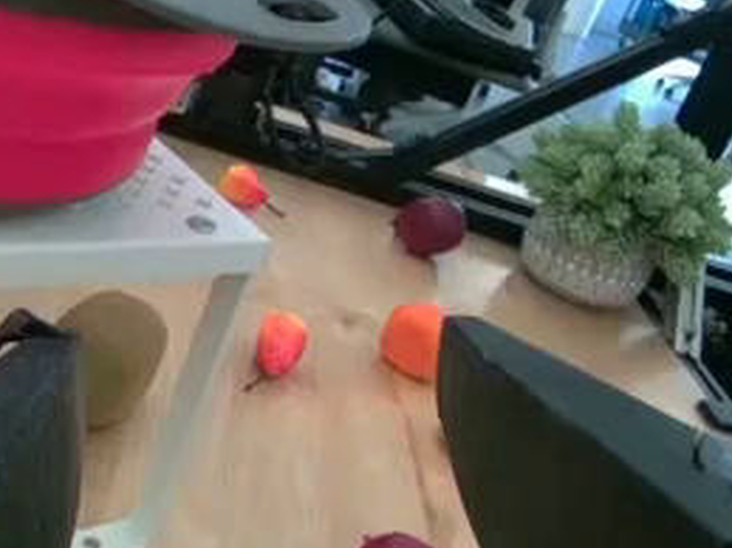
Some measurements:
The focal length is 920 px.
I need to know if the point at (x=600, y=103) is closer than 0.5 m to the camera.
No
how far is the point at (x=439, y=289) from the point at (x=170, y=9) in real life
0.51 m
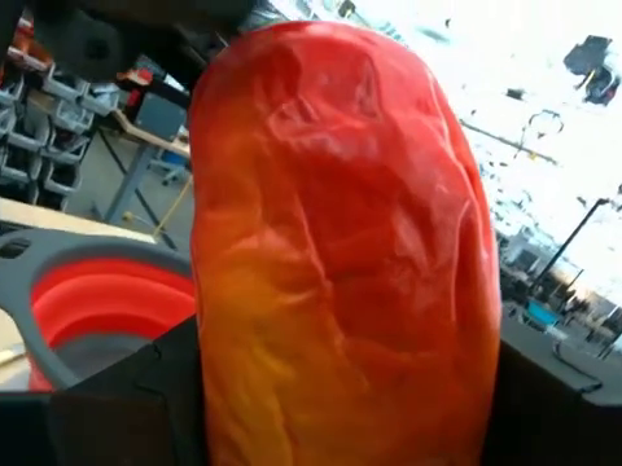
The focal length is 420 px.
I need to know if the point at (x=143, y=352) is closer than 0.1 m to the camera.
Yes
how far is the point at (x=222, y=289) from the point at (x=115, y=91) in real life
2.26 m
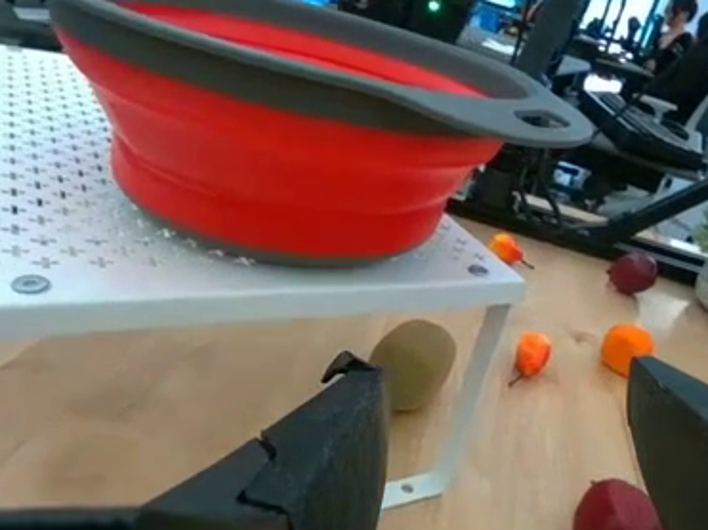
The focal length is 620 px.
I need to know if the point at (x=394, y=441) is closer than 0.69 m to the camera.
Yes
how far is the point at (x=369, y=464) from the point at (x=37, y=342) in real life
0.36 m
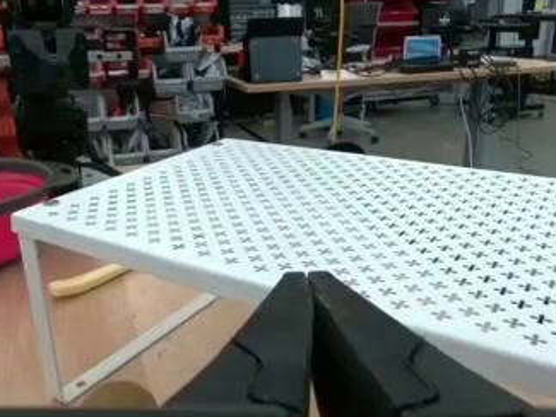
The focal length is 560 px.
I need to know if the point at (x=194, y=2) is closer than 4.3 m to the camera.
Yes
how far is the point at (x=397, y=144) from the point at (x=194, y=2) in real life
2.23 m
